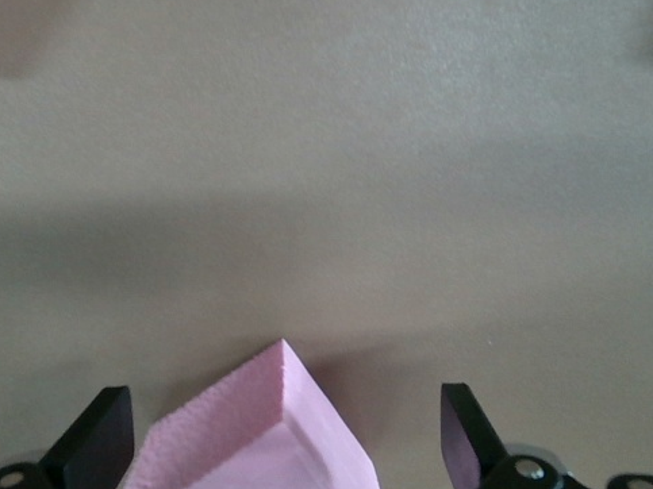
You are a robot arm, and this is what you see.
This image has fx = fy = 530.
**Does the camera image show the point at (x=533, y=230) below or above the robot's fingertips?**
Above.

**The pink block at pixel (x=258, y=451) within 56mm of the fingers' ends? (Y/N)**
Y.

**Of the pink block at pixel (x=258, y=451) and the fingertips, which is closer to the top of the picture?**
The fingertips.

